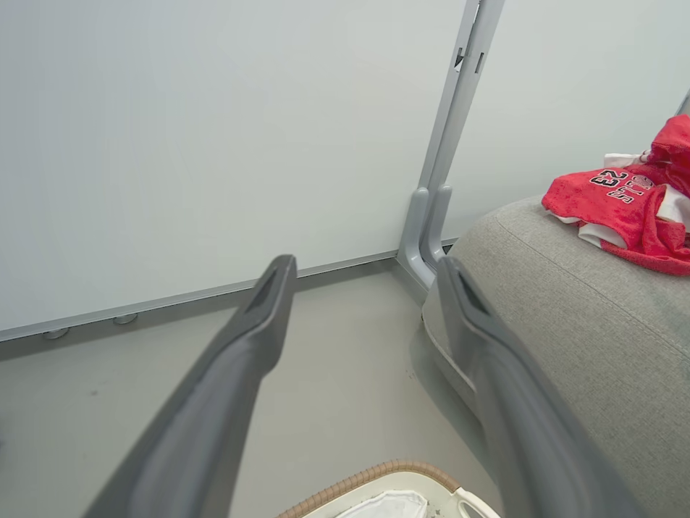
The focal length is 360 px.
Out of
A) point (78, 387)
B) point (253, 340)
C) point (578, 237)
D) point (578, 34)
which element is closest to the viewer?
point (253, 340)

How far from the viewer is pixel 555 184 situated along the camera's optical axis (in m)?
0.463

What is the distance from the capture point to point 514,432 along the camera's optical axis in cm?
6.7

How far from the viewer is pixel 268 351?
0.294ft

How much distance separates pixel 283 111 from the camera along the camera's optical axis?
54.8 centimetres

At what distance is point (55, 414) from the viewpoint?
51.6 centimetres

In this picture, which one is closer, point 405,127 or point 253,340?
point 253,340

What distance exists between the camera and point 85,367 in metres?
0.585

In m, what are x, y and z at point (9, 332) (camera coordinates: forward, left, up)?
(0.538, 0.524, -0.115)

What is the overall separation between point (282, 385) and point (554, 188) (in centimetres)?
52.2

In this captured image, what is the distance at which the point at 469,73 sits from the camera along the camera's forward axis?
65.6cm

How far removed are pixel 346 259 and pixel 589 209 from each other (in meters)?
0.475

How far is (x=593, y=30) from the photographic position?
0.729 m

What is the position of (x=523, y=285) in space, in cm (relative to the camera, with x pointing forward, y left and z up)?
(42.8, -22.1, -3.2)

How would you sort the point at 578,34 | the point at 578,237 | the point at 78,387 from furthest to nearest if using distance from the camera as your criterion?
the point at 578,34, the point at 78,387, the point at 578,237

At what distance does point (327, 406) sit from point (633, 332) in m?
0.445

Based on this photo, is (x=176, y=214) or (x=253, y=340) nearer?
(x=253, y=340)

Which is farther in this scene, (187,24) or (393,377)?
(393,377)

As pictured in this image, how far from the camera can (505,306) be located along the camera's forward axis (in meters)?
0.441

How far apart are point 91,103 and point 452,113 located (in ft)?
1.932

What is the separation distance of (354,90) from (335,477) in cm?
59.9

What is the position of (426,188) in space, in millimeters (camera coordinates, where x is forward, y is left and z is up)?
(776, -180, 155)

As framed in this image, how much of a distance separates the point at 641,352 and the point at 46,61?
70.7 centimetres
